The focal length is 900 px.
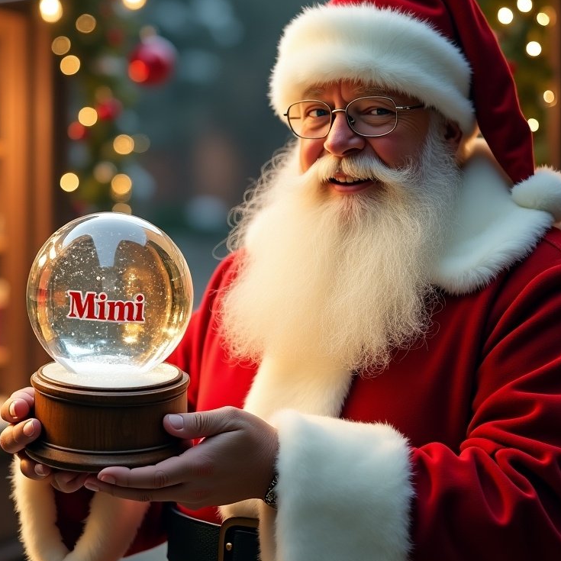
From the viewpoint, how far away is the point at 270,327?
5.22ft

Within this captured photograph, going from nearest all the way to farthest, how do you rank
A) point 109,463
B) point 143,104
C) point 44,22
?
point 109,463 → point 44,22 → point 143,104

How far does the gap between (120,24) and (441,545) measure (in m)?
3.35

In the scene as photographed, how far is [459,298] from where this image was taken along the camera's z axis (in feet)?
4.72

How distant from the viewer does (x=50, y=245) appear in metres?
1.32

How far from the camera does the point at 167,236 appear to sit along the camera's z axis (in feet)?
4.60

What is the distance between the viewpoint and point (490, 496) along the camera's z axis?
1205mm

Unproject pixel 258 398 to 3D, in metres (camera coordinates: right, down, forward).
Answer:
(-0.04, 0.20, 1.51)

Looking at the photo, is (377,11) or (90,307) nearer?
(90,307)

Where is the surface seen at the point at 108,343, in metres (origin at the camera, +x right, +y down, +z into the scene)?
(-0.25, 0.09, 1.29)

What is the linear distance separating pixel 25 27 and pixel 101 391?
2991mm

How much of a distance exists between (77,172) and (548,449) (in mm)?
3179

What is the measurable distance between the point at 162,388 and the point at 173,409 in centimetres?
4

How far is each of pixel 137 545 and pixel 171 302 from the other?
0.58 m

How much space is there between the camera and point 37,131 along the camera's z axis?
3860mm

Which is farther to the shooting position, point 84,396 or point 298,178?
point 298,178

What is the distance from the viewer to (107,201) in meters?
4.13

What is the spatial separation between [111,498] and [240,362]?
33cm

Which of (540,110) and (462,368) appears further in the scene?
(540,110)

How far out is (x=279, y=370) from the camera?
1.54 metres

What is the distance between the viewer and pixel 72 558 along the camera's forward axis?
1.57m

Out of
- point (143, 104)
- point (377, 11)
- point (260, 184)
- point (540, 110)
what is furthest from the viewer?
point (143, 104)

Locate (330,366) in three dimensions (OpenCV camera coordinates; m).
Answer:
(0.08, 0.14, 1.49)
